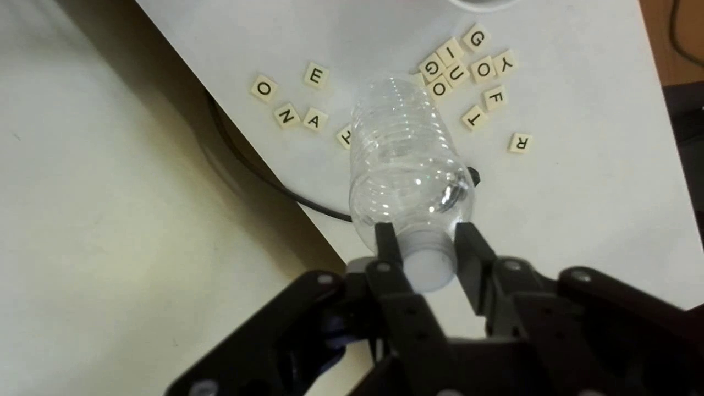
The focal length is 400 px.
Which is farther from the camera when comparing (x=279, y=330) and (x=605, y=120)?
(x=605, y=120)

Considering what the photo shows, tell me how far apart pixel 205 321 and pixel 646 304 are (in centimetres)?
30.4

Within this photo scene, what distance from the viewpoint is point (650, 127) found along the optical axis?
39.3cm

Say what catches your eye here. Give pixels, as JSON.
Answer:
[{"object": "black cable", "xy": [275, 185]}]

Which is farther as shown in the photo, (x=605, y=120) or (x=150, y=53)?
(x=150, y=53)

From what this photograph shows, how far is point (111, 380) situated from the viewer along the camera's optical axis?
0.781ft

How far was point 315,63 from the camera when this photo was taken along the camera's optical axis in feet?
1.198

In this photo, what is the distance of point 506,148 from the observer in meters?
0.404

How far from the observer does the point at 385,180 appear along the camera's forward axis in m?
0.192

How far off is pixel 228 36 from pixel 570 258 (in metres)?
0.432

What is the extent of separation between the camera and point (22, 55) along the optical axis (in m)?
0.290

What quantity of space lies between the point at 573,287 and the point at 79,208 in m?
0.295

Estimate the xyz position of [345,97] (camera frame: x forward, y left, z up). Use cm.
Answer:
(38.0, 0.9, 9.7)

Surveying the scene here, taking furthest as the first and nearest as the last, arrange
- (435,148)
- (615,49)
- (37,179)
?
(615,49), (37,179), (435,148)

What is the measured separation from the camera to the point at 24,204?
240 mm

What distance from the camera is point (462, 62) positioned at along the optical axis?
14.23 inches

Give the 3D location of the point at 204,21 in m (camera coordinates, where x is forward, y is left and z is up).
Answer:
(0.347, 0.130, 0.154)

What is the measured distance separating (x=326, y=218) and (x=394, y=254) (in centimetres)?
30.4
